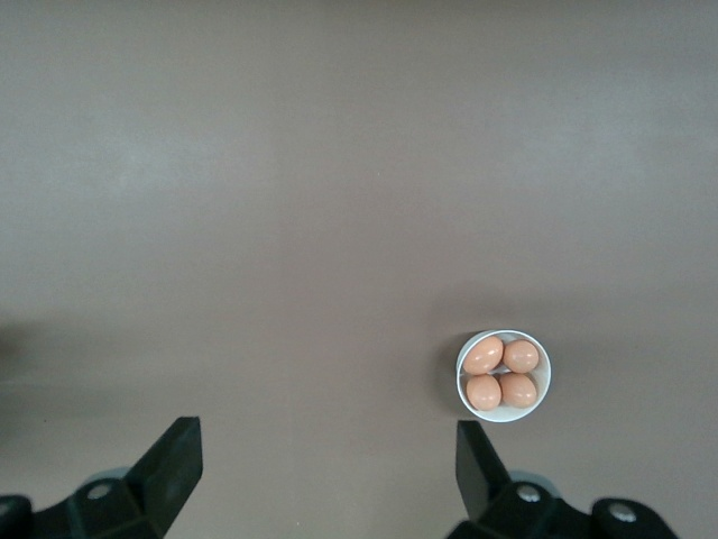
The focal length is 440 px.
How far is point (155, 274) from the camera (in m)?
0.542
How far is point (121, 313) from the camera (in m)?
0.547
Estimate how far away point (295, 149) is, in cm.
53.1
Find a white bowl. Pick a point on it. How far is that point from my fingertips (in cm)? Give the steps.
Where the fingertips would meet: pixel (333, 429), depth ≈ 16.4 cm
White bowl: pixel (502, 414), depth ≈ 54.2 cm
Ahead = object depth - fingertip depth = 54.2 - 16.4 = 37.8 cm
Right of the fingertips ≈ 18.7 cm
Down from the fingertips ≈ 12.0 cm
Total distance = √(ahead² + right² + down²) = √(37.8² + 18.7² + 12.0²) = 43.8 cm
